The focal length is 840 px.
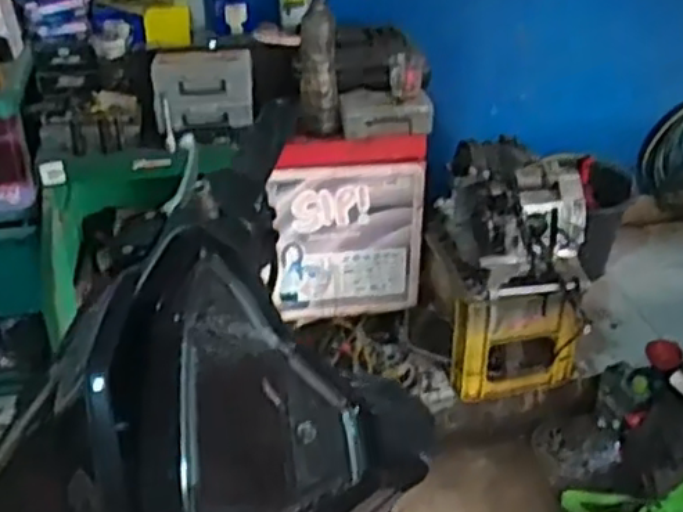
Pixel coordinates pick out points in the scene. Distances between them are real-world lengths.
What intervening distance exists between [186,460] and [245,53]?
133.6 centimetres

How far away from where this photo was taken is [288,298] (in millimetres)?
1917

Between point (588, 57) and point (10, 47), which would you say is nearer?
point (10, 47)

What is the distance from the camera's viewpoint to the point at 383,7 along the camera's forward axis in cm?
203.4

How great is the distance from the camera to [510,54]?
2146 millimetres

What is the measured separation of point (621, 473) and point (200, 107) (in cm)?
116.2

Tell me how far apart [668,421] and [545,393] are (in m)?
0.281

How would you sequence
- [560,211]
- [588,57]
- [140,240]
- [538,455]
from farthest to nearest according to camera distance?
[588,57] → [538,455] → [560,211] → [140,240]

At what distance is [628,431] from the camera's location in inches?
68.33

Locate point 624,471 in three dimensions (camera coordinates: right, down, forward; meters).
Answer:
(0.595, 0.455, 1.726)

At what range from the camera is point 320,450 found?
0.544m

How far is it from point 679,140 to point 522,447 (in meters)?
0.994

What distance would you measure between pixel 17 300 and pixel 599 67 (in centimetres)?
151.1

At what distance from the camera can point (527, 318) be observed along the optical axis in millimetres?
1733

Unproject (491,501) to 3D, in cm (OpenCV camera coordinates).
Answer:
(30.7, 50.6, 170.7)

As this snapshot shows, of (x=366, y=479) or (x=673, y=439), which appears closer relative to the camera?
(x=366, y=479)

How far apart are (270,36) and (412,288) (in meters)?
0.645

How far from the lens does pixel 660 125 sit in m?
2.226

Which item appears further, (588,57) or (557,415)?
(588,57)

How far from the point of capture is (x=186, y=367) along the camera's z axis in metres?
0.517

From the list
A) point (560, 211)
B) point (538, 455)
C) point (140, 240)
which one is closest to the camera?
point (140, 240)

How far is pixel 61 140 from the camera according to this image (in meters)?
1.714

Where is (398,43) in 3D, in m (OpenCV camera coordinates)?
(0.126, -0.469, 1.842)
